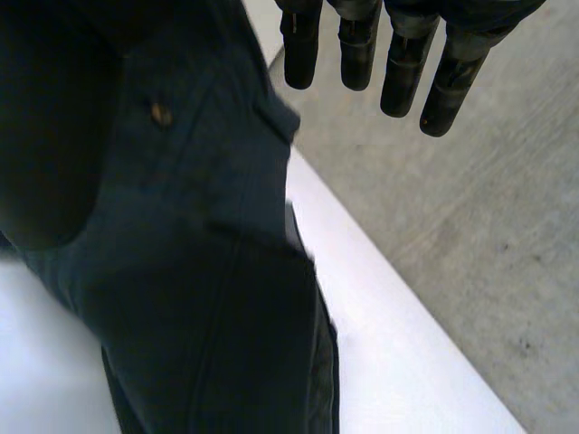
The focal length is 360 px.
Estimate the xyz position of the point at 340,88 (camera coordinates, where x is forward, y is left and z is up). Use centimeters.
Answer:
(74.9, -11.4, 26.5)

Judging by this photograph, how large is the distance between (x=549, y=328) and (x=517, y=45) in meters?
0.410

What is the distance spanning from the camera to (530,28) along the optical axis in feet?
1.715

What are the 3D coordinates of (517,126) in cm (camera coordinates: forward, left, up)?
(51.8, -33.9, 12.9)

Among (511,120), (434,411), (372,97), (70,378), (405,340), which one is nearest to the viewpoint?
(70,378)

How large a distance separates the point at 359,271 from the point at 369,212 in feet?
0.600

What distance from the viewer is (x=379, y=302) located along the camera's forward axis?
47.6 centimetres

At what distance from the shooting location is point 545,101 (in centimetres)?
49.9

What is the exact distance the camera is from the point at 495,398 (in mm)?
482

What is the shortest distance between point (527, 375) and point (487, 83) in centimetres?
42.8

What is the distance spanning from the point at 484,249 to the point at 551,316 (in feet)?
0.385

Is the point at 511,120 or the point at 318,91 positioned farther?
the point at 318,91

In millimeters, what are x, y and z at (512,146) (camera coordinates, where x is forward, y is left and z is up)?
(519, -332, 100)

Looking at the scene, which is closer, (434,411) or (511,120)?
(434,411)

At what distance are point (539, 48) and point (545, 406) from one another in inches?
19.39

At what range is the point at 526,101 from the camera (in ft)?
1.687

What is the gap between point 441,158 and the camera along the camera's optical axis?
0.587 meters

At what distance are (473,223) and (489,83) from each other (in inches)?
8.71

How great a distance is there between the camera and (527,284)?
484mm

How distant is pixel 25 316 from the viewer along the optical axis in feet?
0.630

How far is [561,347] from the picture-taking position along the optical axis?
0.451 metres

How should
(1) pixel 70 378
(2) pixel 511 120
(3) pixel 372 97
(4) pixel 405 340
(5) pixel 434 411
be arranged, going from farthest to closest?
1. (3) pixel 372 97
2. (2) pixel 511 120
3. (4) pixel 405 340
4. (5) pixel 434 411
5. (1) pixel 70 378

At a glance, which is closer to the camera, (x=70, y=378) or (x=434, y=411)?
(x=70, y=378)
